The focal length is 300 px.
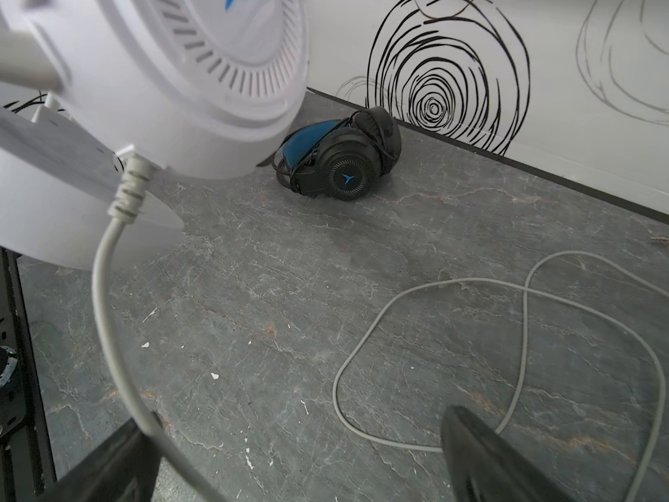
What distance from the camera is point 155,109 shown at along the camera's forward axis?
0.073 metres

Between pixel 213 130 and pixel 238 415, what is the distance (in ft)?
1.052

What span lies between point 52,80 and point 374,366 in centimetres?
33.7

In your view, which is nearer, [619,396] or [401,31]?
[619,396]

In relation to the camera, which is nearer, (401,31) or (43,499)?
(43,499)

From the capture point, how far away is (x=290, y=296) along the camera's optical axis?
0.402 meters

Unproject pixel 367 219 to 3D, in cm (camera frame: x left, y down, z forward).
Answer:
(-4.7, -4.6, 47.1)

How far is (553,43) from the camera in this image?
1.411ft

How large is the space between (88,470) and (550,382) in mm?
377

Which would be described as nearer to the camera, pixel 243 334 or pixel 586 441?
pixel 586 441

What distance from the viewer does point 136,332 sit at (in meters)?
0.391

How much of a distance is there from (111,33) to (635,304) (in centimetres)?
48.3

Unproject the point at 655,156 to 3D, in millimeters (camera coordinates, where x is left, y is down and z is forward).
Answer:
(-397, -110, 425)

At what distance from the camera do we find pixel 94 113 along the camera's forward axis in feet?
0.230

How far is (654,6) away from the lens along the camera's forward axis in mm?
360

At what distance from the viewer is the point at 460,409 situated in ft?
0.311

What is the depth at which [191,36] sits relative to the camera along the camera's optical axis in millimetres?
73

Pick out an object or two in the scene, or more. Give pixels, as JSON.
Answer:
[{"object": "white cable", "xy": [523, 338]}]
